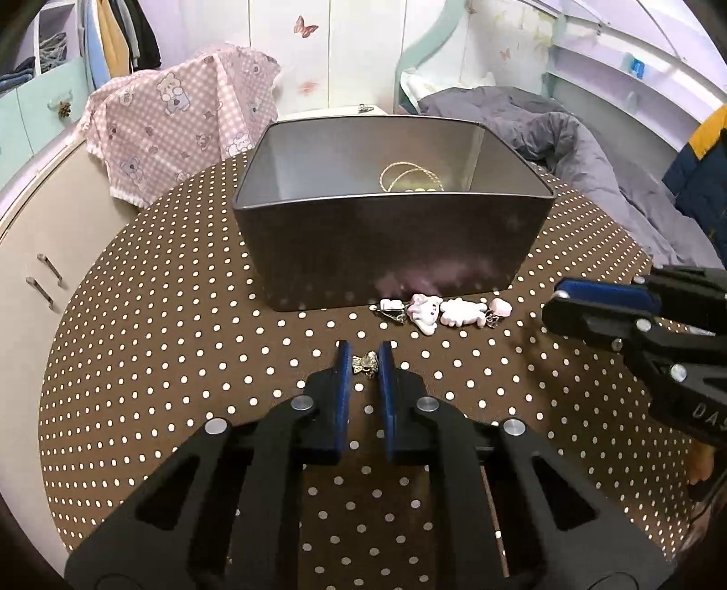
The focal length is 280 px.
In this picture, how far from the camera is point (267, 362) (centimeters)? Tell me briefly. Close to 12.6 centimetres.
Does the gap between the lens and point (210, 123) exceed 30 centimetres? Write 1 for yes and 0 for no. 1
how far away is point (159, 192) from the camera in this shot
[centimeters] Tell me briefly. Looks like 68.2 centimetres.
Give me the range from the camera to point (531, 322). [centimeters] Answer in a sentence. That's 13.9 centimetres.
